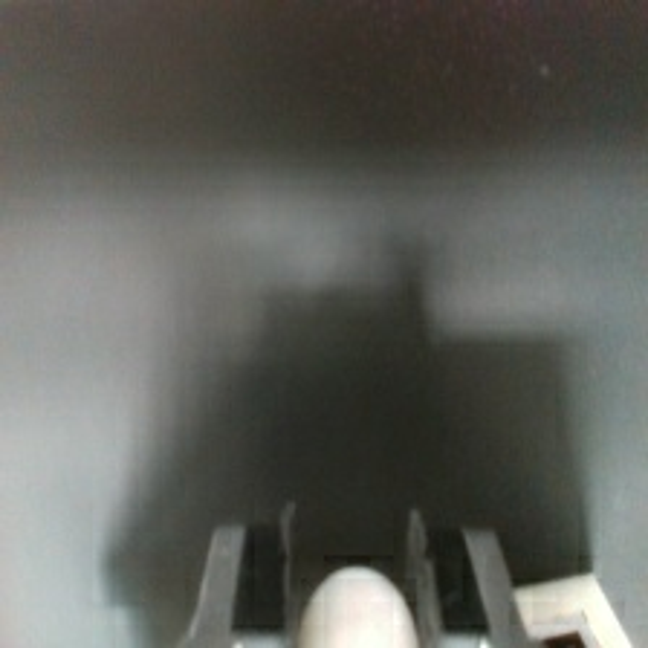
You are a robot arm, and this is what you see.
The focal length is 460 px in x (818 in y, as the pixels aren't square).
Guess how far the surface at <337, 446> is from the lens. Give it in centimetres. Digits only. 8.8
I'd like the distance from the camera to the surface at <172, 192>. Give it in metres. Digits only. 0.074
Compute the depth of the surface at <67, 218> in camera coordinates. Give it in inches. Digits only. 2.9
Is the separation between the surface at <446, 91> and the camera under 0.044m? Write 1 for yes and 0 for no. 0
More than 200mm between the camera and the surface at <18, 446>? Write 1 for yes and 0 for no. 0
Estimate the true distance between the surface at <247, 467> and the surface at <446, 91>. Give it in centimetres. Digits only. 5.3
